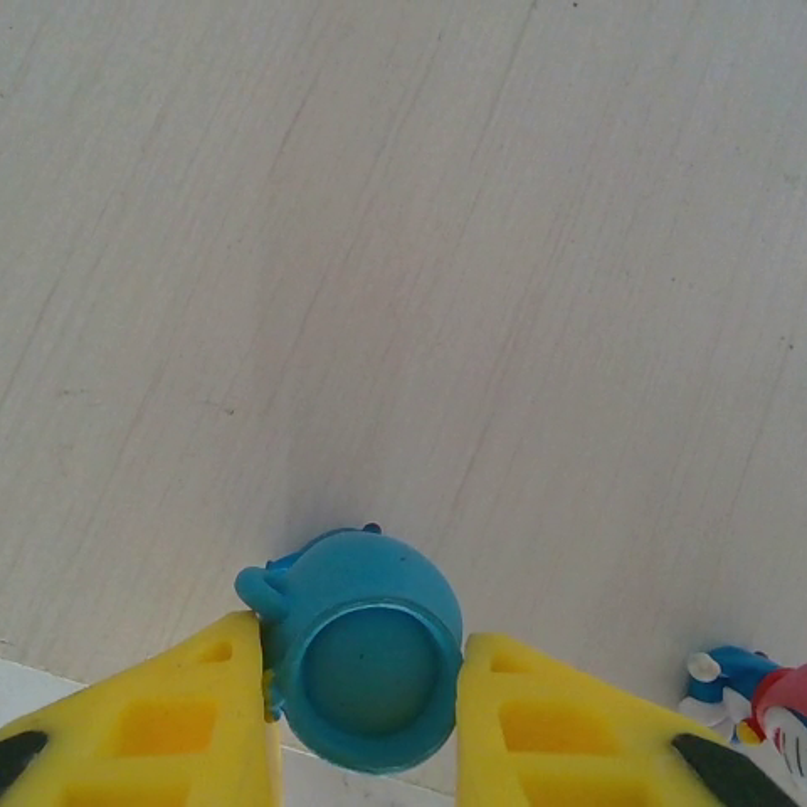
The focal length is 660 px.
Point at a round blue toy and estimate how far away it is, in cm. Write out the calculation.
Location: (360, 582)
Opposite edges: (330, 531), (394, 772)
Apparent size = √((394 - 330)² + (772 - 531)²) = 249 px
Actual size ≈ 3.3 cm
Depth = focal length × actual size / apparent size = 660 × 3.3 / 249 = 8.7 cm
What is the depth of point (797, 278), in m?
0.155
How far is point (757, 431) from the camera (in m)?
0.151
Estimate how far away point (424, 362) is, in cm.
13.1
